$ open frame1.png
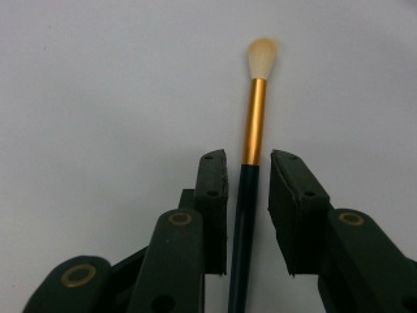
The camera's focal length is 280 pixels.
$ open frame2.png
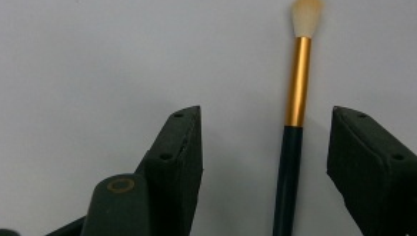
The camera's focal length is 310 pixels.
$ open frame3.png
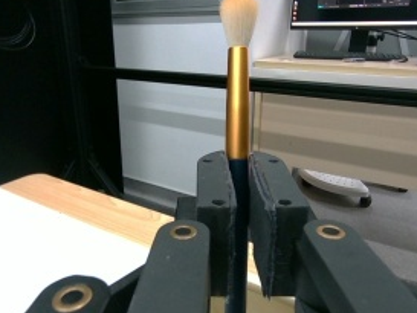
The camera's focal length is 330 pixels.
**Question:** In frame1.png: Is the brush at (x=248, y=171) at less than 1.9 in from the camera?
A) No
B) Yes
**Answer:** A

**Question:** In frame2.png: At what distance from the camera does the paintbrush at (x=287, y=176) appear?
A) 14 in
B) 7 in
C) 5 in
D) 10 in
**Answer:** C

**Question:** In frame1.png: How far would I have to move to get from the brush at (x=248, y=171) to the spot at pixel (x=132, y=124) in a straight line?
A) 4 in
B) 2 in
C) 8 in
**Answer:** B

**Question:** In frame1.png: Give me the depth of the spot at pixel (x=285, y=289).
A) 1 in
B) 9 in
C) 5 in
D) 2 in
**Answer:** C

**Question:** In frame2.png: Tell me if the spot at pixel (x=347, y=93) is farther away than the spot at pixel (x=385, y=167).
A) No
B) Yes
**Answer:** B

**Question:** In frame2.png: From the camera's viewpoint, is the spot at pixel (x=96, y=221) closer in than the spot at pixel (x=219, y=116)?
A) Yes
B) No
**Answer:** A

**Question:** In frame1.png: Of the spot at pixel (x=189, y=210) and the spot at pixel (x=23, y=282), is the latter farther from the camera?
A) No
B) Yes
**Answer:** B

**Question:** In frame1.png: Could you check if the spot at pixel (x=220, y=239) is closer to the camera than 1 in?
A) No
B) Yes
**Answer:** A

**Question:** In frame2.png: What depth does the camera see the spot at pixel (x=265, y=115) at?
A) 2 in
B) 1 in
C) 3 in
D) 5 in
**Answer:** D

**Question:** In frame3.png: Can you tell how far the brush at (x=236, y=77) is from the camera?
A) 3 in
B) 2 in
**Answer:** A

